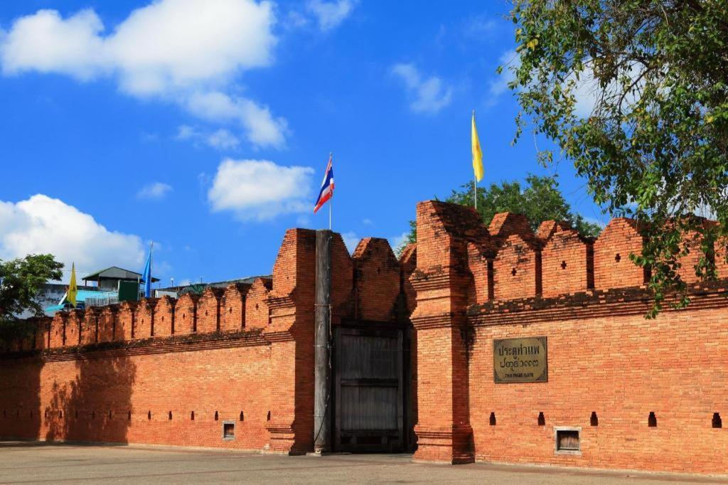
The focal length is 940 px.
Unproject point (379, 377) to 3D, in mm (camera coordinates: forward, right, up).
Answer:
(22562, 367, -3235)

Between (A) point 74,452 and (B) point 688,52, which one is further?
(A) point 74,452

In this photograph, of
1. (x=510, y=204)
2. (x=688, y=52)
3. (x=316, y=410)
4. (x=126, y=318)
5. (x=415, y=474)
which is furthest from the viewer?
(x=510, y=204)

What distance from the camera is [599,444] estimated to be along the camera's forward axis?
1602 centimetres

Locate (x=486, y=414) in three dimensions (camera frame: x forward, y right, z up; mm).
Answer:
(18000, 2349, -3302)

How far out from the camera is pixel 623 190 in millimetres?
13891

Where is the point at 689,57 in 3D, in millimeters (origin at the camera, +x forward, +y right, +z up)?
(12891, 4471, 2531)

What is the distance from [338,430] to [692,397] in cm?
922

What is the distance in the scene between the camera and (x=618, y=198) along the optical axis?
1398 cm

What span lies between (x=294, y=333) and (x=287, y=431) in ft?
7.26

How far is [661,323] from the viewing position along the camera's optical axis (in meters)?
15.3

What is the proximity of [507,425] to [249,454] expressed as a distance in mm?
7150

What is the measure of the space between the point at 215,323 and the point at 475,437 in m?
9.21

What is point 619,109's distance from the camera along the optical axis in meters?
14.0

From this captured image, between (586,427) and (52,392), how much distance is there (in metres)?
21.5

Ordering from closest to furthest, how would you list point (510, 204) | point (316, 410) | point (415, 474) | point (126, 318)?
1. point (415, 474)
2. point (316, 410)
3. point (126, 318)
4. point (510, 204)

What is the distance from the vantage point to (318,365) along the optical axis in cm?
2155

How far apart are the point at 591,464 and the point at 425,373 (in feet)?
13.0

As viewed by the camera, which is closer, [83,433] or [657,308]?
[657,308]

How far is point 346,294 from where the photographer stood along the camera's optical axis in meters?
22.3

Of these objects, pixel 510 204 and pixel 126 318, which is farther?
pixel 510 204

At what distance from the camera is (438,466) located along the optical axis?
17.7 m

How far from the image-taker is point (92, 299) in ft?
206
